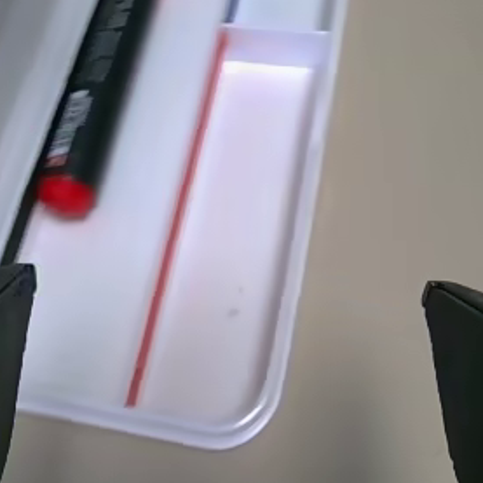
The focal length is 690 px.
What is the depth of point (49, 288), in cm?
20.6
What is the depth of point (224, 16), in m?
0.248
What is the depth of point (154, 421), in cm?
18.4
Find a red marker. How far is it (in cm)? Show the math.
Position in the image: (84, 124)
Edges: (76, 60), (129, 76)
Apparent span = sqrt((129 - 76)^2 + (76 - 60)^2) = 55 px
Actual span ≈ 1.8 cm
Depth = focal length * actual span / apparent span = 690 * 1.8 / 55 = 22.6 cm
